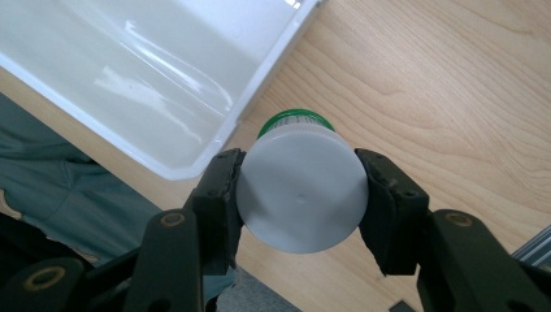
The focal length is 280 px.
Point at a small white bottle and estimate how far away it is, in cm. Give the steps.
Position in the image: (303, 194)
Endpoints: (248, 152), (360, 219)
Span in pixels = sqrt((360 - 248)^2 + (219 - 152)^2) = 131 px
Real span: about 4.0 cm
Distance from the camera = focal length * real span / span in pixels = 280 * 4.0 / 131 = 8.5 cm
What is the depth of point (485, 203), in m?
0.274
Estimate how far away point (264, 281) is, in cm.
33.0
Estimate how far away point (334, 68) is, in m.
0.257
